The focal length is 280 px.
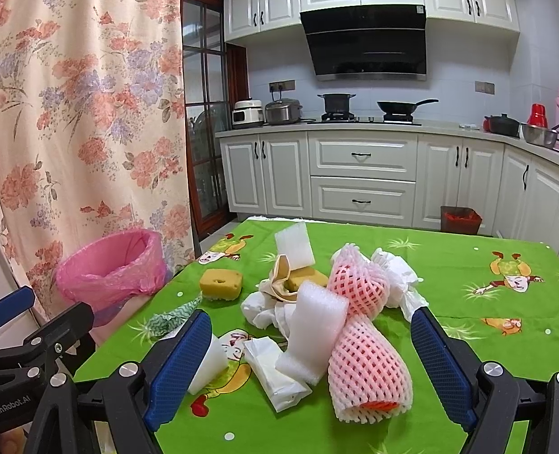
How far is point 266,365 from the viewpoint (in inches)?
10.99

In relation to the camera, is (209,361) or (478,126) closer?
(209,361)

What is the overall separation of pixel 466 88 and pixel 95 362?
8.287 ft

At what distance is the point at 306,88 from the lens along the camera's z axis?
87.45 inches

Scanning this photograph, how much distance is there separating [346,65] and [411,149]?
912 mm

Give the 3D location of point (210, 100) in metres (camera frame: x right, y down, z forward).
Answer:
(-0.643, -1.138, 2.274)

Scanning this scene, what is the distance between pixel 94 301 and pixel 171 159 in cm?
58.6

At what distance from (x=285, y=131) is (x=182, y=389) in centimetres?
196.1

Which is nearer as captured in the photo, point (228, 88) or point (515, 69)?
point (515, 69)

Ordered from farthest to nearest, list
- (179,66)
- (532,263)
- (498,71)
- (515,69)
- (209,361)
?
(498,71) > (515,69) > (179,66) > (532,263) > (209,361)

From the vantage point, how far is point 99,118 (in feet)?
1.844

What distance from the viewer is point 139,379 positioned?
2.80 inches

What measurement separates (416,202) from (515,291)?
4.779ft

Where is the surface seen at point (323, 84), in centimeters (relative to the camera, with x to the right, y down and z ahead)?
(34.7, -122.2, 214.1)

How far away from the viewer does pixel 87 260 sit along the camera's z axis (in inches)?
20.99

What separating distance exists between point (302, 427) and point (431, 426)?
0.132 metres

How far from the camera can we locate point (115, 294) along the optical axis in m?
0.393

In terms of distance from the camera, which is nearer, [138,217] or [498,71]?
[138,217]

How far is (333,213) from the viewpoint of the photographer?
1.982m

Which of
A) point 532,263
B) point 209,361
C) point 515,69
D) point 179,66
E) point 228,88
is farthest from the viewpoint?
point 228,88

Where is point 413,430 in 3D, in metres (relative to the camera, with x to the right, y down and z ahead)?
(0.125, 0.199, 0.193)

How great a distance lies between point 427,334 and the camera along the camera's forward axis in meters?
0.093

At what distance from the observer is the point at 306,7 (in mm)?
1617
